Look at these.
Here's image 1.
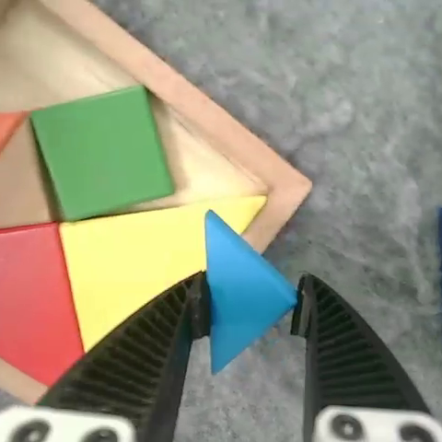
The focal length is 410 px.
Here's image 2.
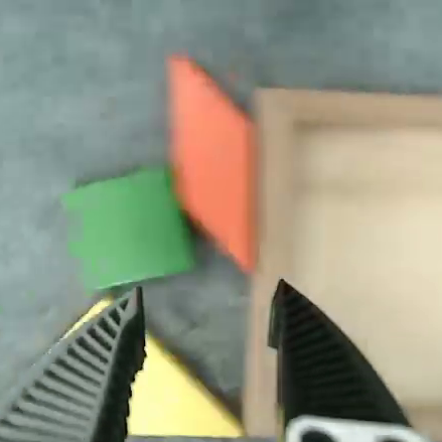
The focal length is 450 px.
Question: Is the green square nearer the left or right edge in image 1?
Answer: left

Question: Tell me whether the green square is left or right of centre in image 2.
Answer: left

